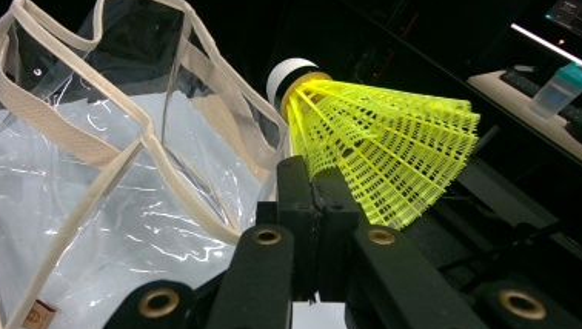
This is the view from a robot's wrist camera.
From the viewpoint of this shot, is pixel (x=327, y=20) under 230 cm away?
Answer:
Yes.
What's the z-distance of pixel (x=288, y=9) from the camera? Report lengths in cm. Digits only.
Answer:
135.3
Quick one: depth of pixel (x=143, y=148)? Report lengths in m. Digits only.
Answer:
0.223
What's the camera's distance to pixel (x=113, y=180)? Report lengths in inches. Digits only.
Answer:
8.9
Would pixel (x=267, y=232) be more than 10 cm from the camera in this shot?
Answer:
No.
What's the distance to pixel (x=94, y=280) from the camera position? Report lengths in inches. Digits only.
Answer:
12.4
